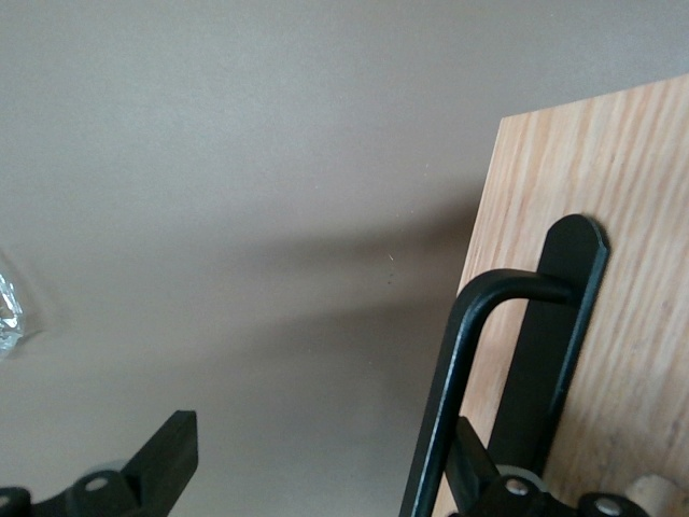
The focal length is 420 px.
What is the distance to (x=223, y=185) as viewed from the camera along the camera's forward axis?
1.146ft

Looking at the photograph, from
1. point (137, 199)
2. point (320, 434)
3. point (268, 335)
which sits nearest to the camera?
point (137, 199)

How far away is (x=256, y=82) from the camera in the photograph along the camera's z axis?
0.33m

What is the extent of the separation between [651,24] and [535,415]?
38.6 cm

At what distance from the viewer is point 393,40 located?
0.34 metres

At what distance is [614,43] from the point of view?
35.8 centimetres

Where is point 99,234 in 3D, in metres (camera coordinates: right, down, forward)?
(-0.207, -0.025, 0.347)

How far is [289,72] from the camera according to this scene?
1.100 ft

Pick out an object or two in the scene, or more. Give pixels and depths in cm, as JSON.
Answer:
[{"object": "black bar handle", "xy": [444, 377], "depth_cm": 13.0}]

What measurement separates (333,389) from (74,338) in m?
0.23

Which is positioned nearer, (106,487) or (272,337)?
(106,487)

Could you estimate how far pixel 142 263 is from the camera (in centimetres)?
35.6

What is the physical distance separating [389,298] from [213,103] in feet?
0.73

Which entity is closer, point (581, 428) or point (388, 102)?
point (581, 428)

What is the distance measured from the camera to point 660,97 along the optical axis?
0.13 meters

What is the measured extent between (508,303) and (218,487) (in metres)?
0.37

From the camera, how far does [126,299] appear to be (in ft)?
1.19

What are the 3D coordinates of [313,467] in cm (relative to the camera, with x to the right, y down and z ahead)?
(-3.4, 20.6, 42.1)
